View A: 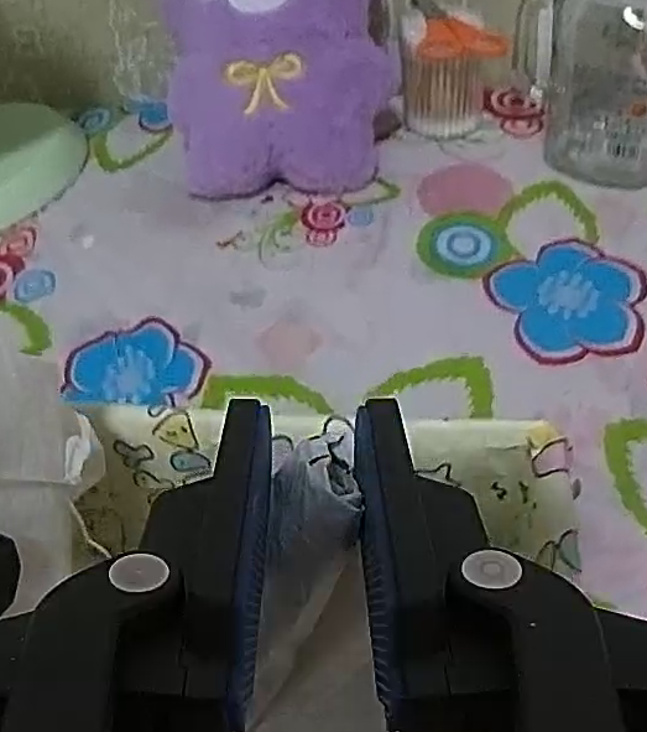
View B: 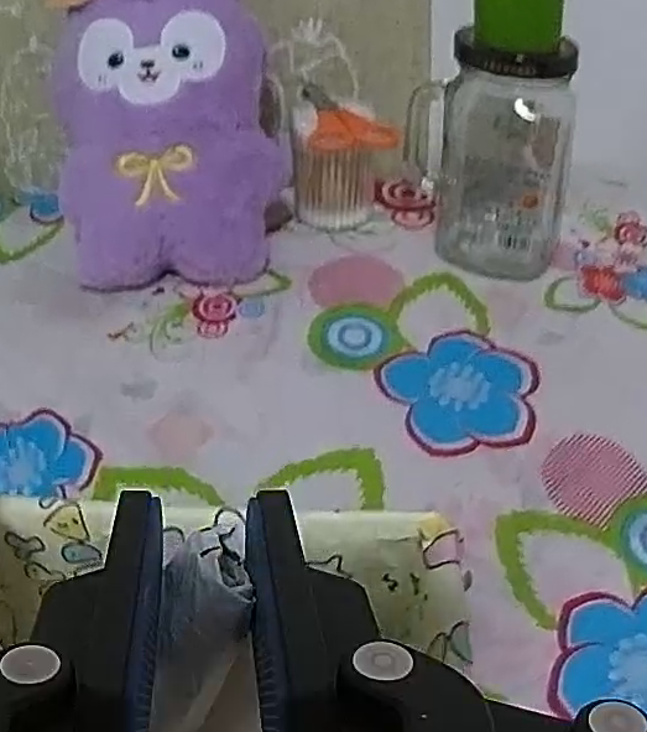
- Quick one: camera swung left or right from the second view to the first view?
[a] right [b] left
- b
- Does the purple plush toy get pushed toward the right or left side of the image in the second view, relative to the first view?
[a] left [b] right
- a
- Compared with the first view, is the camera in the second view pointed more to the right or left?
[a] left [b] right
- b
